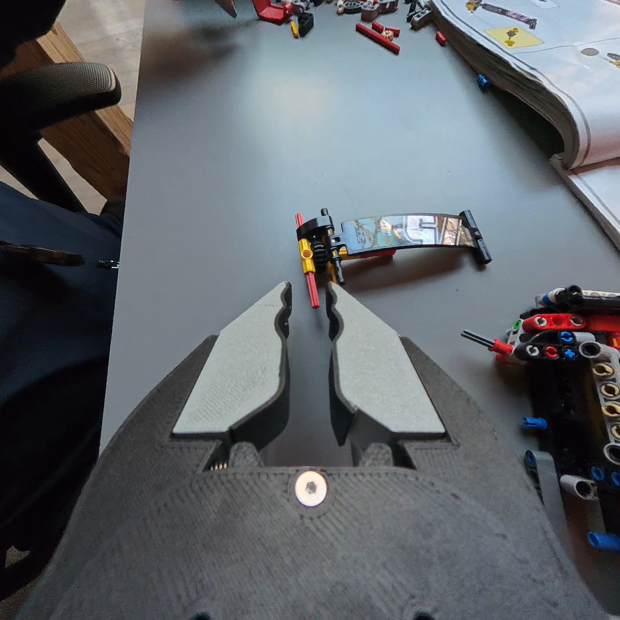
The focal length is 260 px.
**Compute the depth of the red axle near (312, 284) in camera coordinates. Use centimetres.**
~15.6 centimetres.

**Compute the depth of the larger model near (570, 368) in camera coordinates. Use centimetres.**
~12.4 centimetres.

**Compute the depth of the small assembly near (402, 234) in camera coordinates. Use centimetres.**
~15.4 centimetres.

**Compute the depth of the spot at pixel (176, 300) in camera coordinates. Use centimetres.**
~18.1 centimetres.

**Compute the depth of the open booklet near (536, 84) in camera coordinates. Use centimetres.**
~18.7 centimetres.

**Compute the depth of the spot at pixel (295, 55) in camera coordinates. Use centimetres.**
~26.9 centimetres.

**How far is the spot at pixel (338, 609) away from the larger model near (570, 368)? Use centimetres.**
~15.0 centimetres.

